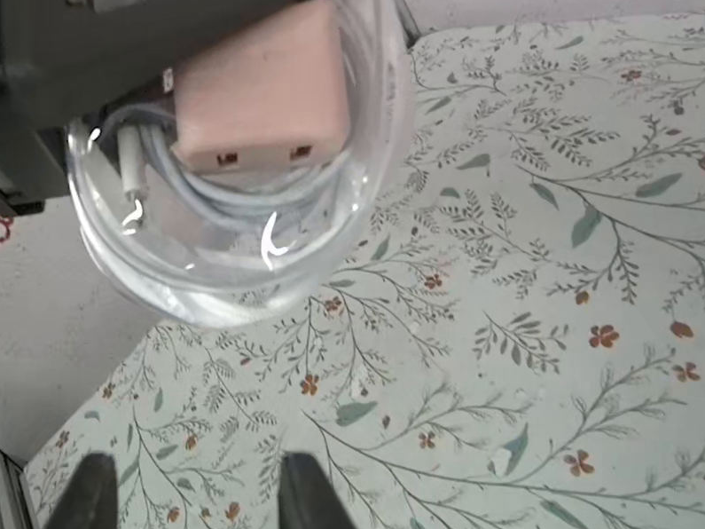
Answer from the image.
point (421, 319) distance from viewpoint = 50.9 cm
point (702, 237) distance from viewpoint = 45.4 cm
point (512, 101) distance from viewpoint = 63.8 cm
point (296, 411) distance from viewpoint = 50.1 cm
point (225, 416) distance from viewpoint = 52.9 cm
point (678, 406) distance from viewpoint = 39.5 cm
